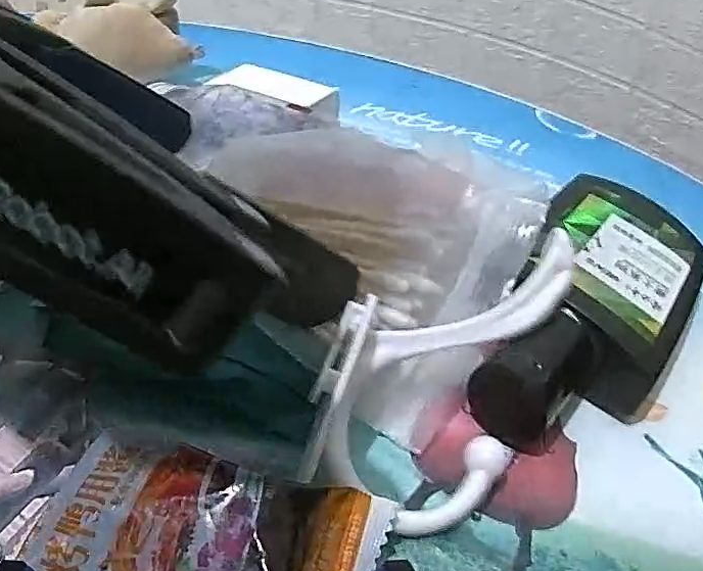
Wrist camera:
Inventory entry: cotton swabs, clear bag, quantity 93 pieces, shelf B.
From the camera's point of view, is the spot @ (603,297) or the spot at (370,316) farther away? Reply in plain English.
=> Of the spot at (370,316) and the spot @ (603,297), the camera is farther from the spot @ (603,297).
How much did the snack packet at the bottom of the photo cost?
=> I can't tell what the packet cost from the photo.
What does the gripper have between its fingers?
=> A black object with a rounded, cylindrical part
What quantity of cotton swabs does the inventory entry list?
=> The entry lists 93 pieces.
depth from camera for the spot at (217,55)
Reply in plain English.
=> The depth at the spot at (217,55) is 32.5 centimeters.
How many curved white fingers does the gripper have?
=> The gripper has two curved white fingers.
